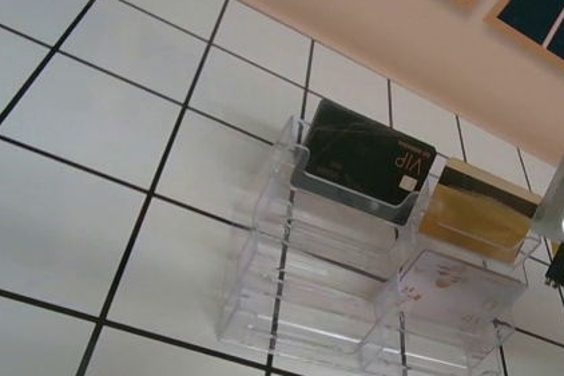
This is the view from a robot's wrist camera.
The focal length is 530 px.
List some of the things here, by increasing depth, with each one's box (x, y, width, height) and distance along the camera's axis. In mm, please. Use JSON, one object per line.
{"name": "black VIP card", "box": [293, 100, 143, 125], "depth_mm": 319}
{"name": "gold card", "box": [418, 159, 123, 105], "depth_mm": 355}

